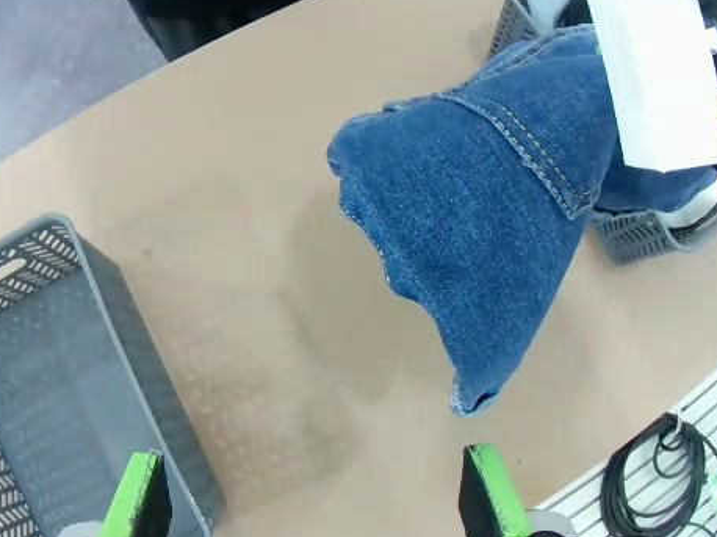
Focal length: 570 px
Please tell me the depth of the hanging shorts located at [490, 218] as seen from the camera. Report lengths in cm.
21 cm, roughly.
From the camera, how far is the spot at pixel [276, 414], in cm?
It's 52 cm away.
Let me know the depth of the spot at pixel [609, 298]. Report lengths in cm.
Its depth is about 56 cm.
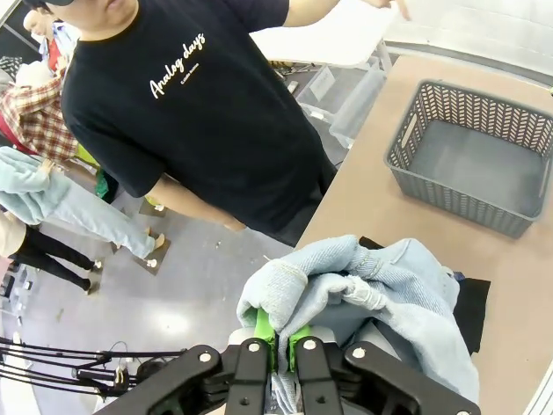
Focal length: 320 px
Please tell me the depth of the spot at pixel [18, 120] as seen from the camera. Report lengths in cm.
143 cm, roughly.
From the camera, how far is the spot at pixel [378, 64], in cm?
It's 182 cm away.
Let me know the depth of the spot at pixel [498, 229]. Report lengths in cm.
Its depth is about 49 cm.
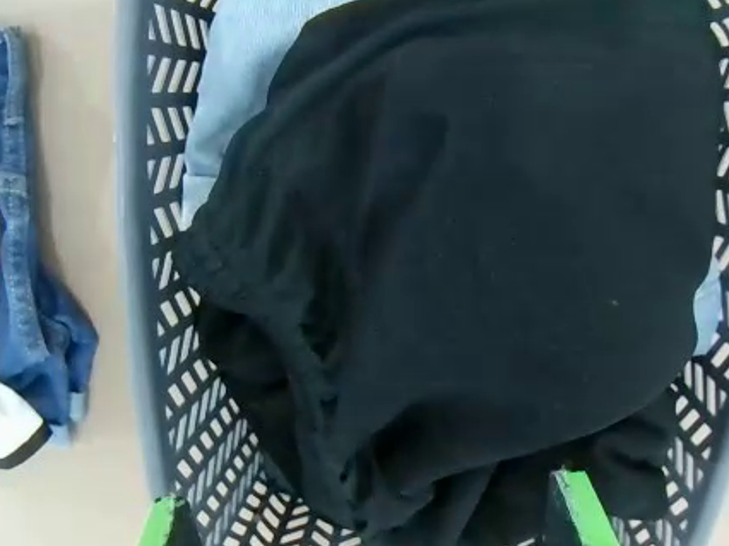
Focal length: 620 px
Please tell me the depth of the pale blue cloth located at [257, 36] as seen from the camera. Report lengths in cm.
19 cm, roughly.
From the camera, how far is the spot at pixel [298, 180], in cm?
It's 17 cm away.
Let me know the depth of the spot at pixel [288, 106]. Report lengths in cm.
Its depth is about 17 cm.
